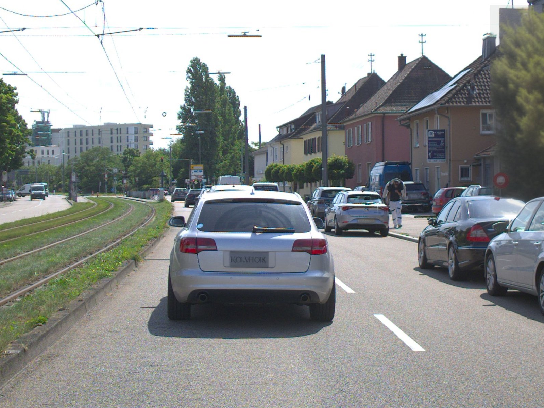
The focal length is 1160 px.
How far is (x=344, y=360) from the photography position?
1021 centimetres

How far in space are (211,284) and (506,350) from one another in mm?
2958

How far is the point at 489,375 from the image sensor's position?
954 centimetres

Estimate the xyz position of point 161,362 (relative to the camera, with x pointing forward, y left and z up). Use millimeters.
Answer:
(9962, 945, -1345)

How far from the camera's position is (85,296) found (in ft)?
45.9

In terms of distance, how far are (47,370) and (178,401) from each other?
1.76m

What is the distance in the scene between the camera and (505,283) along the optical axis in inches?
649

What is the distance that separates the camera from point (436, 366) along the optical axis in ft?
32.8

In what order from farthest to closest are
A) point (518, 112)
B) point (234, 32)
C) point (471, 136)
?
point (471, 136) > point (234, 32) > point (518, 112)

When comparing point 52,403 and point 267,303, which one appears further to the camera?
point 267,303

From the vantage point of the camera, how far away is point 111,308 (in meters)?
14.1

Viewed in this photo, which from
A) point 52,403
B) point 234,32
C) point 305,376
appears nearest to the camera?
point 52,403

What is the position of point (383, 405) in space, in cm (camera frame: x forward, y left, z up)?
(812, -78, -139)

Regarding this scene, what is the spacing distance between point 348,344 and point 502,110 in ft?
172

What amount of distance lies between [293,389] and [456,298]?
25.6 feet

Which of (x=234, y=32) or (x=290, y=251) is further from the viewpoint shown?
(x=234, y=32)

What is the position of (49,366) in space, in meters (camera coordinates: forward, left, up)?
(9.71, 1.86, -1.35)

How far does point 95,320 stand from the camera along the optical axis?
42.4 ft

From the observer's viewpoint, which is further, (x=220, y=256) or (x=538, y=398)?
(x=220, y=256)

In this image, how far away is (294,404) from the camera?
26.7 feet

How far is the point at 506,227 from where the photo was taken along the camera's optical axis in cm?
1600

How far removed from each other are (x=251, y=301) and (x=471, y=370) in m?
2.70

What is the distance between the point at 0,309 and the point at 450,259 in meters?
9.84
